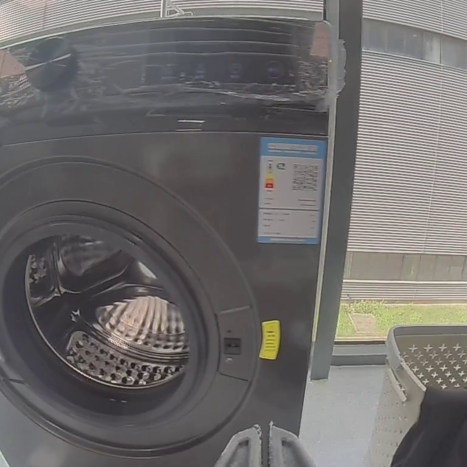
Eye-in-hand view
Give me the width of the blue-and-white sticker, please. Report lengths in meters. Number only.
0.066
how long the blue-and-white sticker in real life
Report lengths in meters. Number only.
0.108
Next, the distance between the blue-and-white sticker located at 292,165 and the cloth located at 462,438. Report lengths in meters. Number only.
0.486
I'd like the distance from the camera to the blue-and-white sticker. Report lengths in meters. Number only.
0.308
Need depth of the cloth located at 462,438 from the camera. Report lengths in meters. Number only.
0.407
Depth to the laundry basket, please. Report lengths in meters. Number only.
0.678
